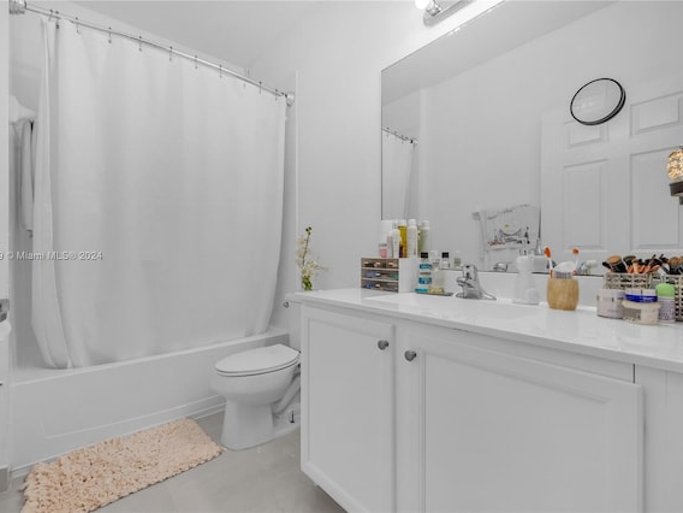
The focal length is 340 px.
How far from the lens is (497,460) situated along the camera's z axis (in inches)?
30.5

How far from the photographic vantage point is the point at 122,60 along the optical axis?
1.80m

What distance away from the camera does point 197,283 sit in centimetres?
207

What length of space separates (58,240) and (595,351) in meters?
2.12

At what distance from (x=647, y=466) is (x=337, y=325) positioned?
0.81 meters

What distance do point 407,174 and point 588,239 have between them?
30.6 inches

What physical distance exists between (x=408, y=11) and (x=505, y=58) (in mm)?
580

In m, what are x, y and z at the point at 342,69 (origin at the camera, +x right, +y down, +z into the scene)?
(0.00, -1.06, 1.94)

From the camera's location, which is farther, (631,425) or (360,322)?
(360,322)

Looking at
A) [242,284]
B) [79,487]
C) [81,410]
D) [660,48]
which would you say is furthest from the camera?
[242,284]

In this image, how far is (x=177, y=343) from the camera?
2.00m

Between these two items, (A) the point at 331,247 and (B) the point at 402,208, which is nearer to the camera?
(B) the point at 402,208

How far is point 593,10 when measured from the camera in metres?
1.08

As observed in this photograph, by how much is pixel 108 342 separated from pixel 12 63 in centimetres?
159

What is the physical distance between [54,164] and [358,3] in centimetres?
175

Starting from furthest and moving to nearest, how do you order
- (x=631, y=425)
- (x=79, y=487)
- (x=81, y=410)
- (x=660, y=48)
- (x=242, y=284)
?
(x=242, y=284) → (x=81, y=410) → (x=79, y=487) → (x=660, y=48) → (x=631, y=425)

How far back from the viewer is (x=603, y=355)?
618 mm

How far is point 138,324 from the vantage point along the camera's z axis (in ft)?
6.15

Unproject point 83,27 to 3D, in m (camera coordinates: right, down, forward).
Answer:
(-1.31, -1.16, 1.70)

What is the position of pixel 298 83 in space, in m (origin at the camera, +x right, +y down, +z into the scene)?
(-0.29, -1.16, 2.29)

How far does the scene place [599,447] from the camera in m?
0.63

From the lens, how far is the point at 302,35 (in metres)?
2.21
